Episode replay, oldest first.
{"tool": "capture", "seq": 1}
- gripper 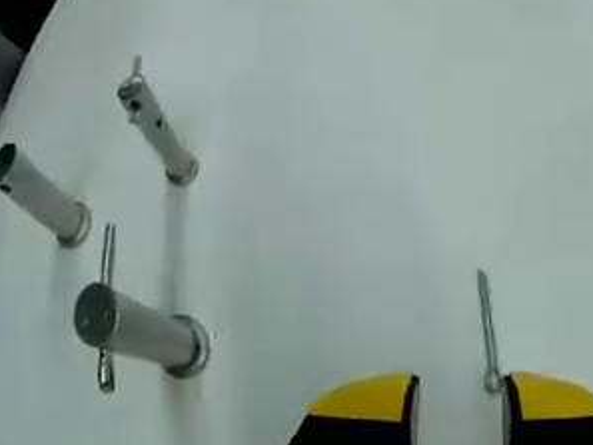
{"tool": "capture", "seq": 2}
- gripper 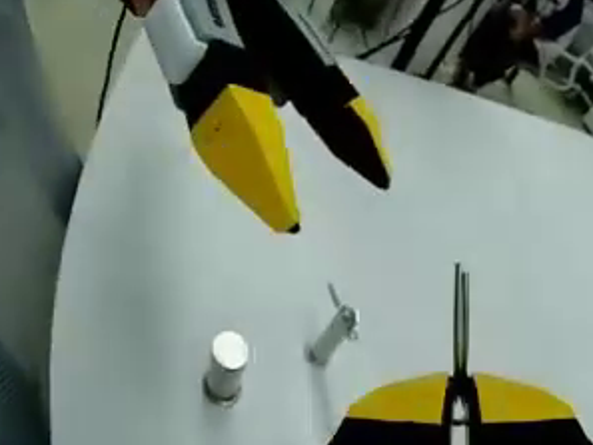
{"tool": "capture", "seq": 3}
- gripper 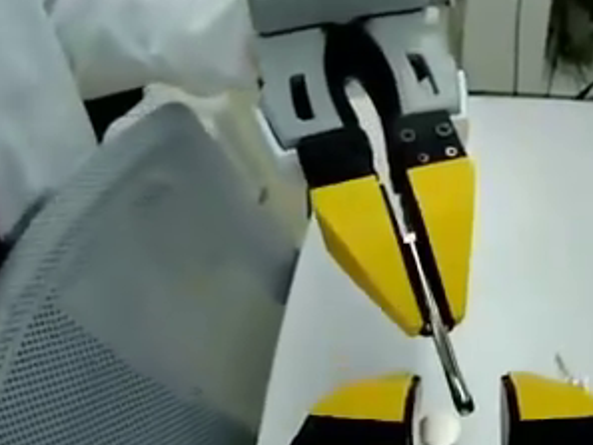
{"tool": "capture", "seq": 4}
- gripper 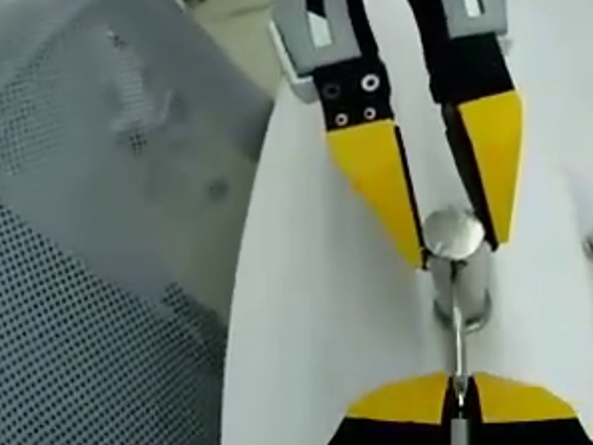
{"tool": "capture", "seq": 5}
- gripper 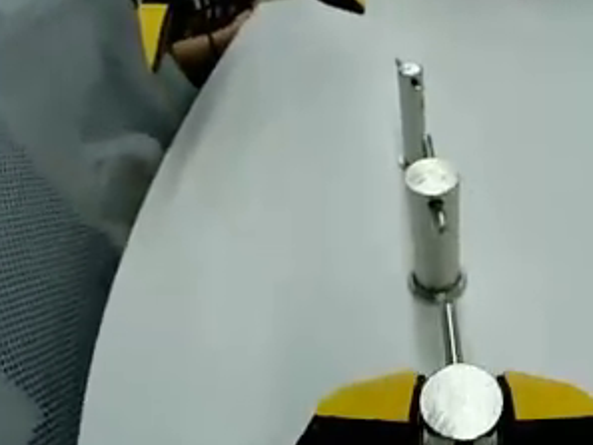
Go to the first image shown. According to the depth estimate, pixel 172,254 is 0.195 m from the camera.
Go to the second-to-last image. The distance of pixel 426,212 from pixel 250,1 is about 2.864 m.
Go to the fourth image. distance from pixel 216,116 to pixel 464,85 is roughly 0.205 m
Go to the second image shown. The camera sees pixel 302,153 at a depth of 0.417 m.
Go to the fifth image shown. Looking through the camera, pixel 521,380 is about 0.092 m away.
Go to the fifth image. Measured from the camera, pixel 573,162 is 0.211 m away.
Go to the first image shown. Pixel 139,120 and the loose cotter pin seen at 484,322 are 0.163 m apart.
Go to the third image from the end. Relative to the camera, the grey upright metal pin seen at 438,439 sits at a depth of 0.172 m.
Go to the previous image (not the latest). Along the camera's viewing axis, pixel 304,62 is 0.128 m out.
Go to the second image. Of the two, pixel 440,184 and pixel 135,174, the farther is pixel 440,184.
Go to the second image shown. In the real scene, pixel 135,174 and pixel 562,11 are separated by 2.458 m, point to point.
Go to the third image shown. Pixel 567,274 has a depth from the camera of 0.283 m.
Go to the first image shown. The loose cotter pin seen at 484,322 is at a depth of 0.156 m.
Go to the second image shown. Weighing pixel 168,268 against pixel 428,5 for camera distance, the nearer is pixel 168,268.
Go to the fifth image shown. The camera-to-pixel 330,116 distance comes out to 0.304 m.
